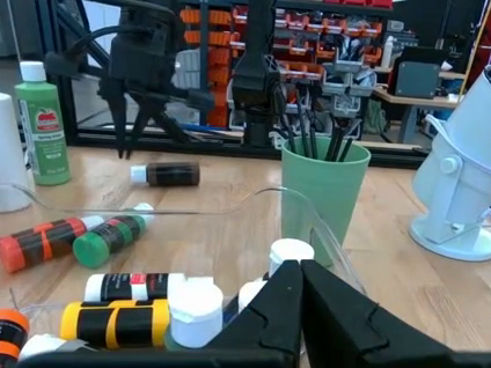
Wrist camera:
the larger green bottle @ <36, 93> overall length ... 161 mm
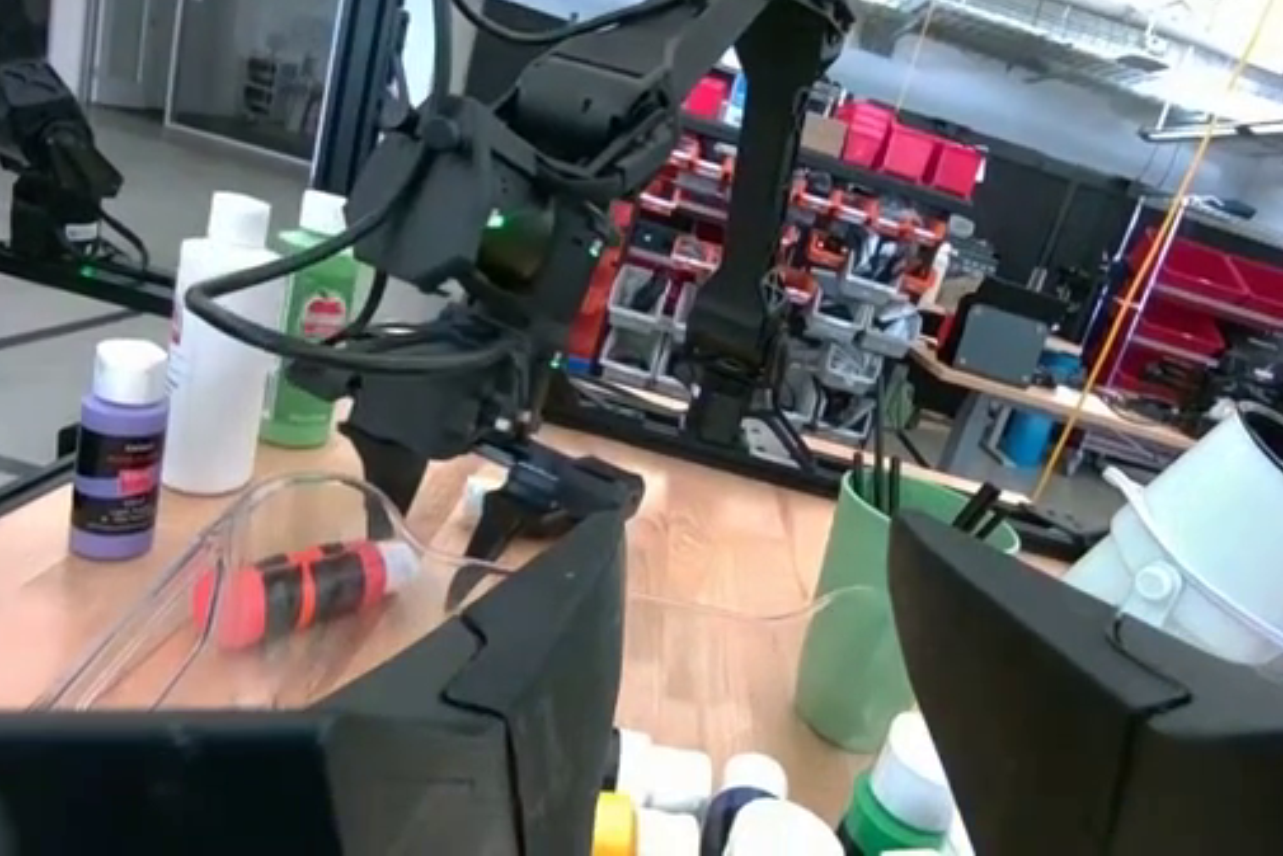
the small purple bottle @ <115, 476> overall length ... 102 mm
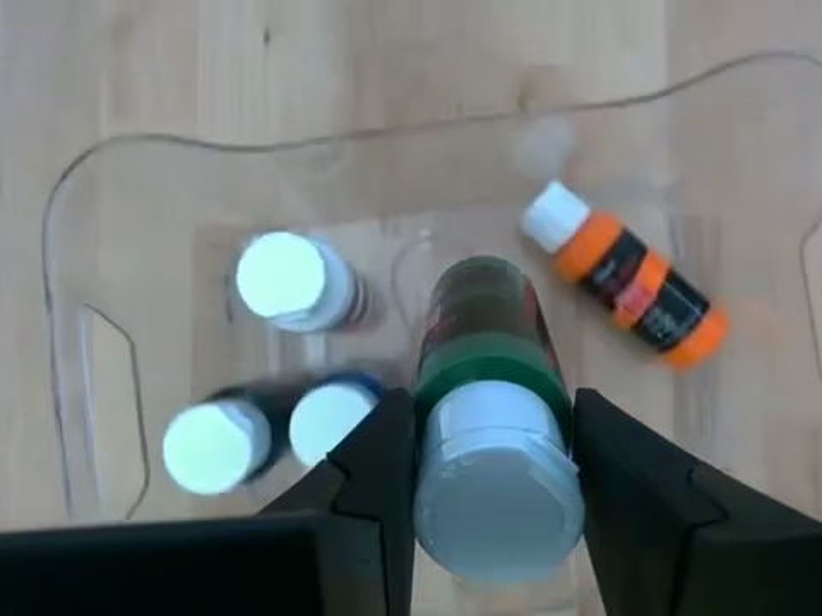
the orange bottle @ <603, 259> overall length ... 98 mm
